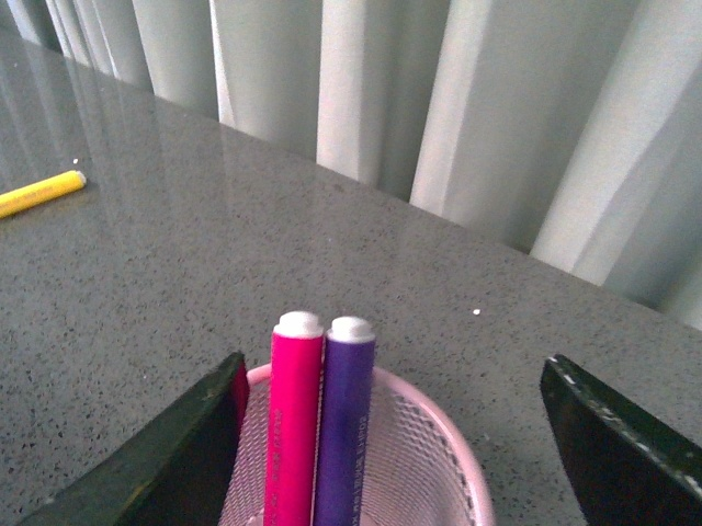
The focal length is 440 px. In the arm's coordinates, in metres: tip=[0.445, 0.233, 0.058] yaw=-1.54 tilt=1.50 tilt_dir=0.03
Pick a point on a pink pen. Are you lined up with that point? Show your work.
Pink pen: pixel (296, 344)
Going straight down, the gripper lands at: (367, 473)
Offset right in the image ≈ -0.022 m
Offset up in the image ≈ 0.018 m
Image right, in the arm's axes = (cos(yaw), sin(yaw)) = (cos(-1.54), sin(-1.54)) = (0.031, -1.000)
Image up, in the arm's axes = (-sin(yaw), cos(yaw)) = (1.000, 0.031)
Move = offset right * image right + offset up * image up = -0.022 * (0.031, -1.000) + 0.018 * (1.000, 0.031) = (0.017, 0.023) m
New position = tip + move = (0.445, 0.233) + (0.017, 0.023) = (0.462, 0.256) m
Distance to move = sqrt(0.017^2 + 0.023^2) = 0.029 m
Lined up (within 0.02 m)? 0.029 >= 0.02, so no
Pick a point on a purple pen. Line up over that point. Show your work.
Purple pen: pixel (349, 353)
Going straight down, the gripper lands at: (367, 473)
Offset right in the image ≈ -0.007 m
Offset up in the image ≈ 0.017 m
Image right, in the arm's axes = (cos(yaw), sin(yaw)) = (cos(-1.54), sin(-1.54)) = (0.031, -1.000)
Image up, in the arm's axes = (-sin(yaw), cos(yaw)) = (1.000, 0.031)
Move = offset right * image right + offset up * image up = -0.007 * (0.031, -1.000) + 0.017 * (1.000, 0.031) = (0.017, 0.008) m
New position = tip + move = (0.445, 0.233) + (0.017, 0.008) = (0.462, 0.241) m
Distance to move = sqrt(0.017^2 + 0.008^2) = 0.019 m
Already lined up (within 0.02 m)? 0.019 < 0.02, so yes
